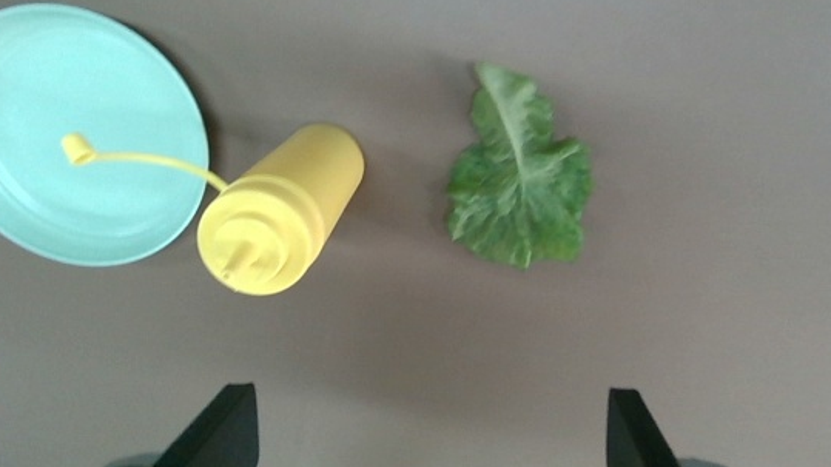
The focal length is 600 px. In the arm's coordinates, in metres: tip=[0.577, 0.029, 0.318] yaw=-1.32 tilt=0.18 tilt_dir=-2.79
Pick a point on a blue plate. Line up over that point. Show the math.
Blue plate: at (63, 68)
Spot straight below the gripper: (451, 144)
Error right in the image ≈ -0.287 m
Error up in the image ≈ 0.064 m
Image right, in the arm's axes = (cos(yaw), sin(yaw)) = (cos(-1.32), sin(-1.32)) = (0.248, -0.969)
Image up, in the arm's axes = (-sin(yaw), cos(yaw)) = (0.969, 0.248)
Move = error right * image right + error up * image up = -0.287 * (0.248, -0.969) + 0.064 * (0.969, 0.248) = (-0.009, 0.294) m
Target = tip + move = (0.577, 0.029) + (-0.009, 0.294) = (0.568, 0.323) m
Length of the move = sqrt((-0.009)^2 + 0.294^2) = 0.294 m
Lined up already (within 0.02 m)? 0.294 >= 0.02, so no
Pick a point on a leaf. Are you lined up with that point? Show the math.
Leaf: at (520, 184)
Spot straight below the gripper: (451, 144)
Error right in the image ≈ 0.053 m
Error up in the image ≈ -0.028 m
Image right, in the arm's axes = (cos(yaw), sin(yaw)) = (cos(-1.32), sin(-1.32)) = (0.248, -0.969)
Image up, in the arm's axes = (-sin(yaw), cos(yaw)) = (0.969, 0.248)
Move = error right * image right + error up * image up = 0.053 * (0.248, -0.969) + (-0.028) * (0.969, 0.248) = (-0.014, -0.058) m
Target = tip + move = (0.577, 0.029) + (-0.014, -0.058) = (0.563, -0.029) m
Length of the move = sqrt((-0.014)^2 + (-0.058)^2) = 0.060 m
Lined up (within 0.02 m)? 0.060 >= 0.02, so no
